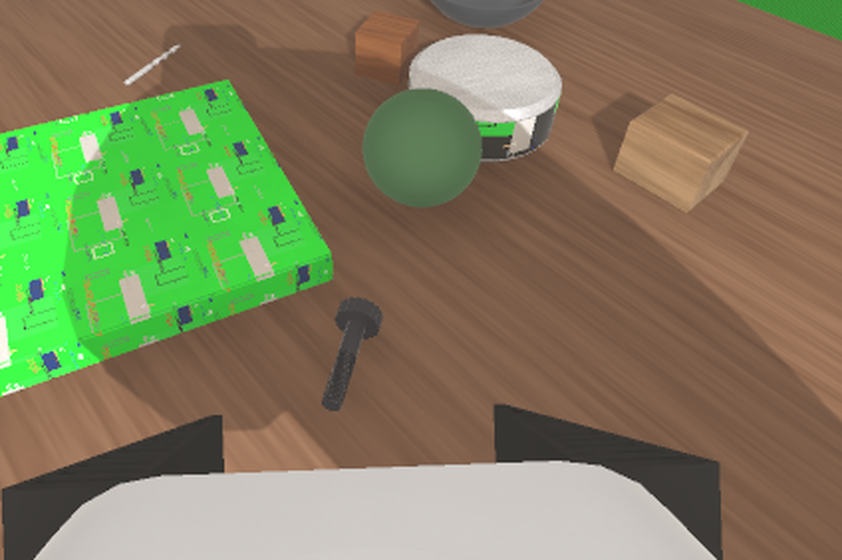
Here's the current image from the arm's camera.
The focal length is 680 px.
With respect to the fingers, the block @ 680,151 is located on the right.
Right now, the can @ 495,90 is 24.5 centimetres from the gripper tips.
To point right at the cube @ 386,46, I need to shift 2.0 centimetres right and 14.6 centimetres up.
